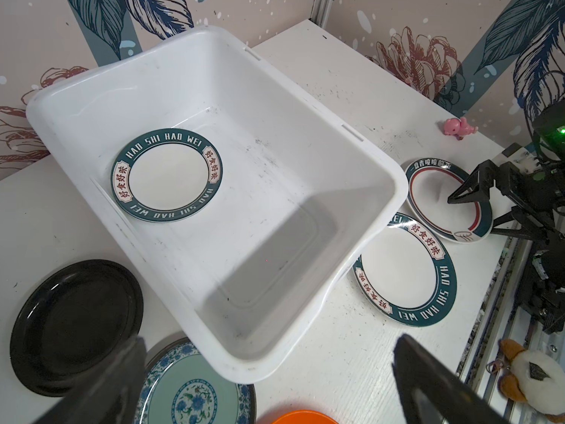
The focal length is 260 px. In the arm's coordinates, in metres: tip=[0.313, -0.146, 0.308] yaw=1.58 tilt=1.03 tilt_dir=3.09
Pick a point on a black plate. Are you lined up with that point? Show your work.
Black plate: at (80, 315)
Where the gripper would land if it went straight down: (249, 361)
Gap right in the picture ≈ -0.221 m
Gap up in the picture ≈ 0.055 m
Picture right, in the arm's axes = (cos(yaw), sin(yaw)) = (cos(1.58), sin(1.58)) = (-0.009, 1.000)
Picture up, in the arm's axes = (-sin(yaw), cos(yaw)) = (-1.000, -0.009)
Move = gap right × picture right + gap up × picture up = -0.221 × (-0.009, 1.000) + 0.055 × (-1.000, -0.009) = (-0.053, -0.221) m
Goal = tip + move = (0.313, -0.146) + (-0.053, -0.221) = (0.260, -0.367) m
Length of the move = √((-0.053)² + (-0.221)²) = 0.227 m
Lined up (within 0.02 m)? 0.227 ≥ 0.02, so no
